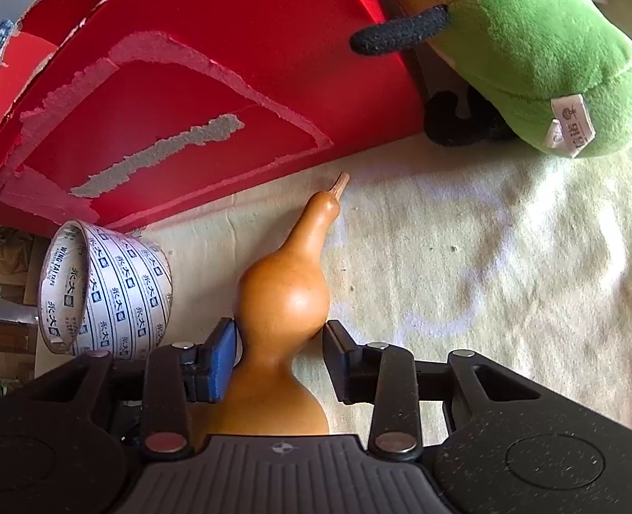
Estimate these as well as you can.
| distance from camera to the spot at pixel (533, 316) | 12.8 centimeters |
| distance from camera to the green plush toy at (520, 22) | 8.9 centimeters |
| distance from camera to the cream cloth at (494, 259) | 13.9 centimeters |
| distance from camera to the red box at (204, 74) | 11.6 centimeters |
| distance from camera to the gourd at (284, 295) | 12.6 centimeters |
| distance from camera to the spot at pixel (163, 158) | 16.7 centimeters |
